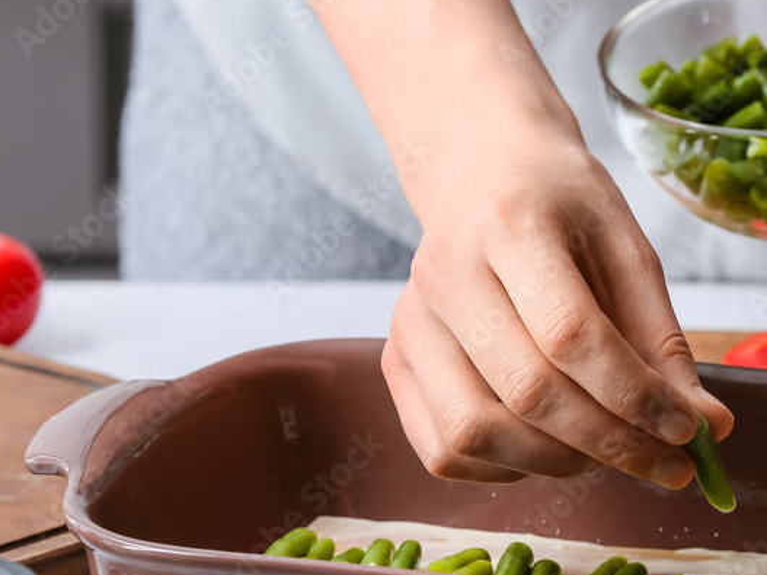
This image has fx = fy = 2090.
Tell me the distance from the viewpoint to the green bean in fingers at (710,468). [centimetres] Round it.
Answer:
59
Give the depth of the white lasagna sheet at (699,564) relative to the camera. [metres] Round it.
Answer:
0.64
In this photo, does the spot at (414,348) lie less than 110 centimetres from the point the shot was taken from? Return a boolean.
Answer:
True
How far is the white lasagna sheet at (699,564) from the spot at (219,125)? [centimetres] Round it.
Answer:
42
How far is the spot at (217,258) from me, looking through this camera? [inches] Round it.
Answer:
39
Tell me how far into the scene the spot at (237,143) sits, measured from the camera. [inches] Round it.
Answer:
38
